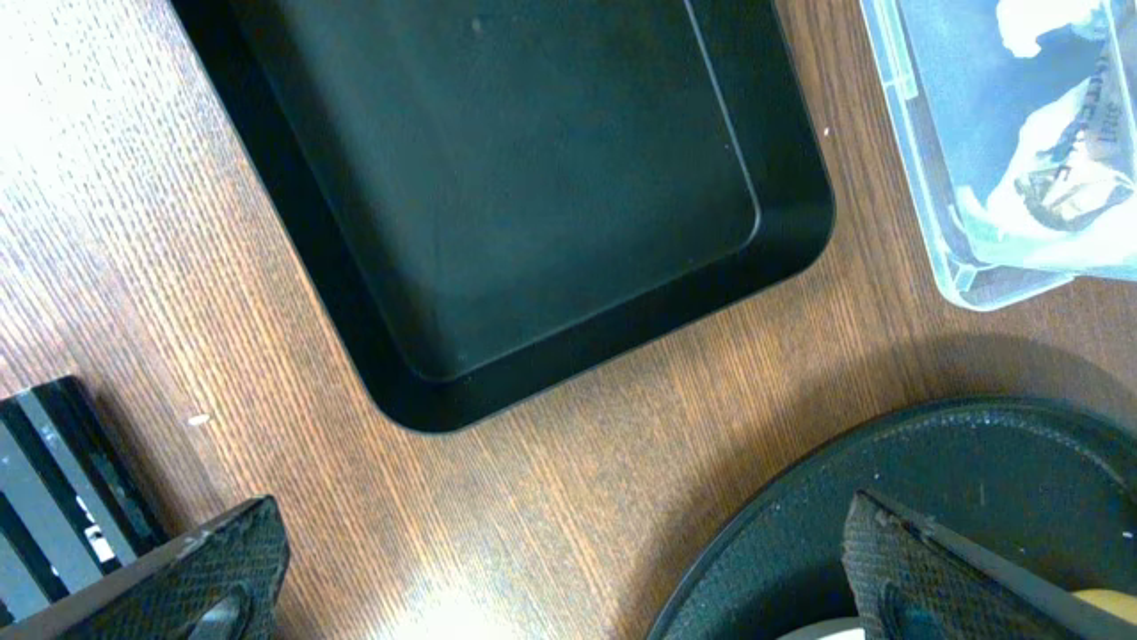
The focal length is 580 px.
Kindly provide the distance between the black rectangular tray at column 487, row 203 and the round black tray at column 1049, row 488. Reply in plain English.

They're about 33.0 cm apart.

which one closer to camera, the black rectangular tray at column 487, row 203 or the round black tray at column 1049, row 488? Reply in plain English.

It's the black rectangular tray.

